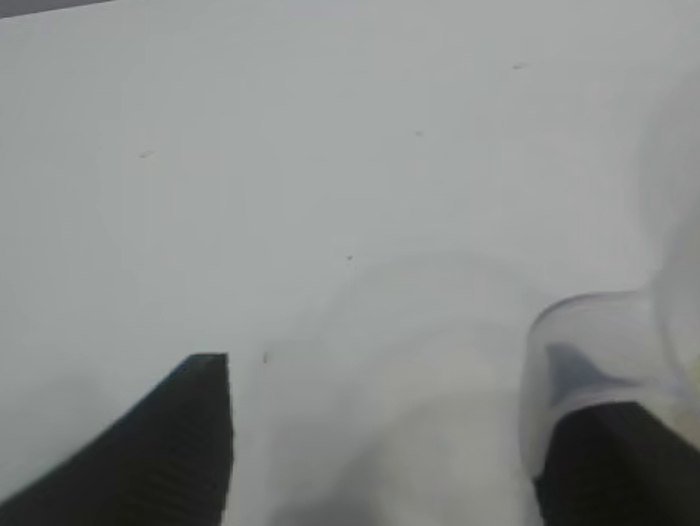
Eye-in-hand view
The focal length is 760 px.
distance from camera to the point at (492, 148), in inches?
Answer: Roughly 10.3 inches.
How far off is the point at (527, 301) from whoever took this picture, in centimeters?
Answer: Roughly 21.8 centimeters.
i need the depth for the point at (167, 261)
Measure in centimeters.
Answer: Roughly 24.4 centimeters.
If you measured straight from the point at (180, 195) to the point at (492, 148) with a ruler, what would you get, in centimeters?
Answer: Roughly 11.0 centimeters.
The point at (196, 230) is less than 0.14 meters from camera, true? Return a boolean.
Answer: False
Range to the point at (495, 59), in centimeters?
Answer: Roughly 29.9 centimeters.
